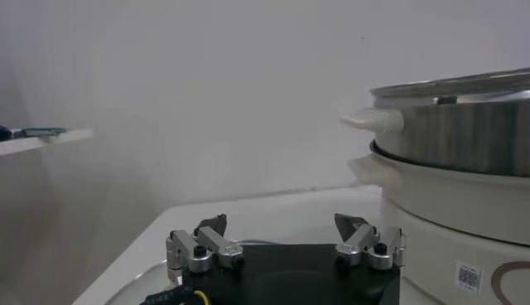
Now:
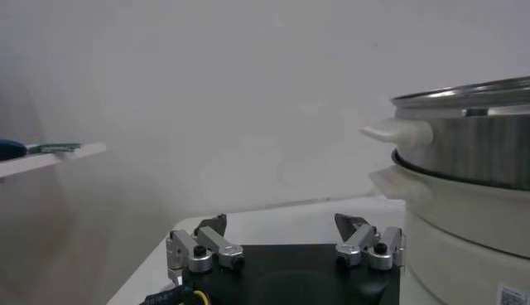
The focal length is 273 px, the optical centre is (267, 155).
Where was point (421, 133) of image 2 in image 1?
[394, 121]
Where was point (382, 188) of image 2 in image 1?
[358, 175]
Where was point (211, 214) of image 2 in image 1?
[200, 202]
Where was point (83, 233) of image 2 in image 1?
[70, 219]
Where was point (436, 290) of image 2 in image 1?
[407, 272]
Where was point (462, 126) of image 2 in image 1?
[432, 114]
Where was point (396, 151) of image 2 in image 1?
[374, 141]
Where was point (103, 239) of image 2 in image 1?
[90, 225]
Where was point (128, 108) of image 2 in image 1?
[116, 95]
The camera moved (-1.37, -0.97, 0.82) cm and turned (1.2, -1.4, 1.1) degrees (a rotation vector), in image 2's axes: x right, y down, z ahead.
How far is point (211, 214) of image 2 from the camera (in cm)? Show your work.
In image 1: (200, 202)
Lens distortion: small
Corrected for the turn = (200, 202) rotated by (-1.2, 1.4, -1.1) degrees = (208, 209)
Shift in y = 209 − 214 = -5 px, too small to triangulate
Depth ≈ 65.6 cm
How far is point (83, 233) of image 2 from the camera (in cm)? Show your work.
In image 1: (70, 219)
Lens distortion: small
Corrected for the turn = (70, 219) rotated by (-1.2, 1.4, -1.1) degrees = (80, 228)
Shift in y = 228 − 233 = -5 px, too small to triangulate
Depth ≈ 68.1 cm
